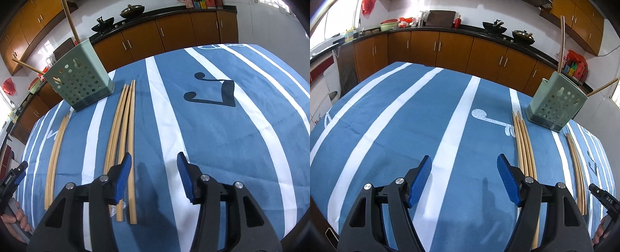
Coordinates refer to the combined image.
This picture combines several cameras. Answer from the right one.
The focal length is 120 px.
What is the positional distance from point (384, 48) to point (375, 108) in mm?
1584

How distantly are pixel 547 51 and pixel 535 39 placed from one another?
0.298 meters

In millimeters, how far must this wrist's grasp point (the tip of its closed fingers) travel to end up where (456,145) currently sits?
55

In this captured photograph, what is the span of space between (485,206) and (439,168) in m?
0.081

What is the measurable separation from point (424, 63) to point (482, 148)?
4.841 ft

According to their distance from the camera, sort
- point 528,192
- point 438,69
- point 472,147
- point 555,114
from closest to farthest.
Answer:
point 528,192, point 472,147, point 555,114, point 438,69

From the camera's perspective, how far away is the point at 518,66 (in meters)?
1.162

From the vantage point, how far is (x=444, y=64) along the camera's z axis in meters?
1.287

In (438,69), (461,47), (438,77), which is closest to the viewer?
(438,77)

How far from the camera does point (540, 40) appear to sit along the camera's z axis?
4.013ft

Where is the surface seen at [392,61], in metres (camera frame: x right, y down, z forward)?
(-1.019, -0.909, 1.282)

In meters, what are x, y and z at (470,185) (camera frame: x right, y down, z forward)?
(0.008, 0.078, 0.144)

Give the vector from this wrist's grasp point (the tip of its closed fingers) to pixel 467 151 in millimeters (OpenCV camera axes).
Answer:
(4, 5, 50)

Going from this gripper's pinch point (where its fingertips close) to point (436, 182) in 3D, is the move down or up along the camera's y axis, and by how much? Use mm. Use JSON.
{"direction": "down", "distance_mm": 37}

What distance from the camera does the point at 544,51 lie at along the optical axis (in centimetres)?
133.4

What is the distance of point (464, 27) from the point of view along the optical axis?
4.321ft

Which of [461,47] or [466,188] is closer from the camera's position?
[466,188]

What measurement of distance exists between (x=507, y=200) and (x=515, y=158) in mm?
78

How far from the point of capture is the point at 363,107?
189 mm

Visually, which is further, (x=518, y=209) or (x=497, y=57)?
(x=497, y=57)

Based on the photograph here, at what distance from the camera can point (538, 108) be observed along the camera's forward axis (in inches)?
9.78

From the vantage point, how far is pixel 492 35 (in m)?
1.145

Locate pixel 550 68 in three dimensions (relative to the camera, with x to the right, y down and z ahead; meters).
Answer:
(1.052, -0.700, 1.061)

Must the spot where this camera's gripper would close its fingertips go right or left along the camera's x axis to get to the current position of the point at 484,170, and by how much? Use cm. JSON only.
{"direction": "right", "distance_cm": 2.9}

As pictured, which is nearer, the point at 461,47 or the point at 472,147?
the point at 472,147

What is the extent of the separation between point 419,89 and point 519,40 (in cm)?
153.1

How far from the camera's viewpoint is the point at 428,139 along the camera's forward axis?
180 mm
